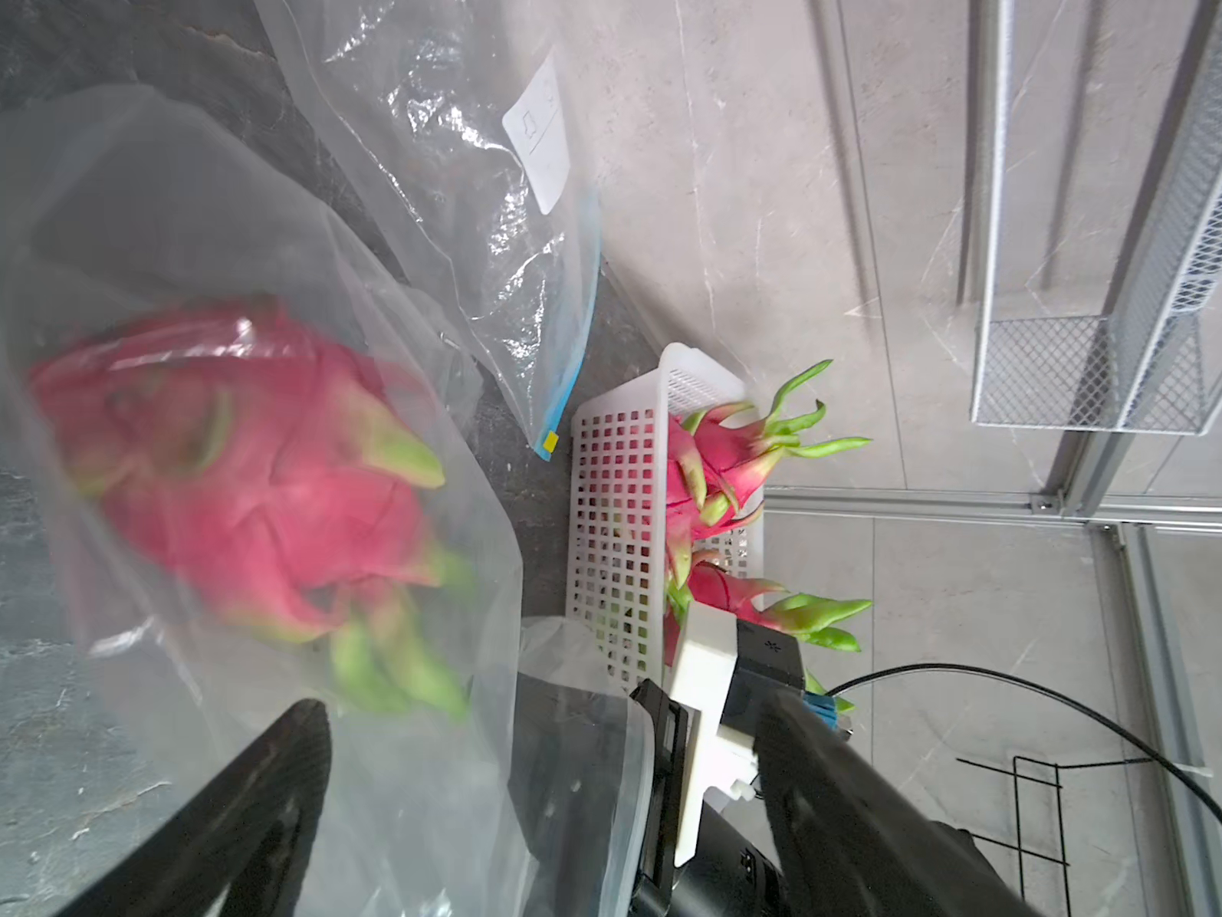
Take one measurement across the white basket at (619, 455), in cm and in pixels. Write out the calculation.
Real span ≈ 21.9 cm
Edges: (595, 633), (677, 344)
Span in the image = sqrt((677 - 595)^2 + (633 - 344)^2) = 300 px
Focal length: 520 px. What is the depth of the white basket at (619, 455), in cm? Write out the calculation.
Depth = focal length * real span / span in the image = 520 * 21.9 / 300 = 38.0 cm
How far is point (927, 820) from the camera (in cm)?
6.8
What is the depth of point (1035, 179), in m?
0.38
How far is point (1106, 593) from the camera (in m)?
0.68
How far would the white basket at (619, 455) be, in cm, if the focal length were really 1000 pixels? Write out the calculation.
Depth = focal length * real span / span in the image = 1000 * 21.9 / 300 = 73.0 cm
